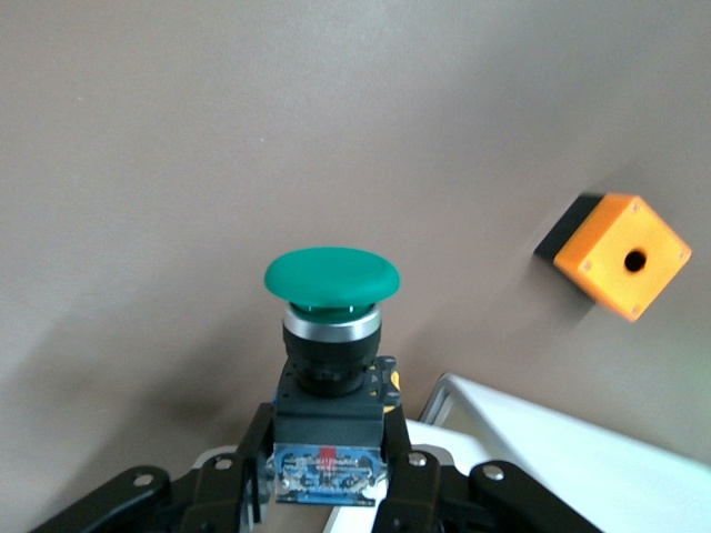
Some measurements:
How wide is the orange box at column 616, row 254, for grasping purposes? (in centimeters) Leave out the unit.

10.1

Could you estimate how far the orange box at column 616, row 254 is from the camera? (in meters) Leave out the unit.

0.338

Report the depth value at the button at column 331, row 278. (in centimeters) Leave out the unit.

11.9

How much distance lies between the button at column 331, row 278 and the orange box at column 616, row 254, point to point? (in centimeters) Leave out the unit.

30.4

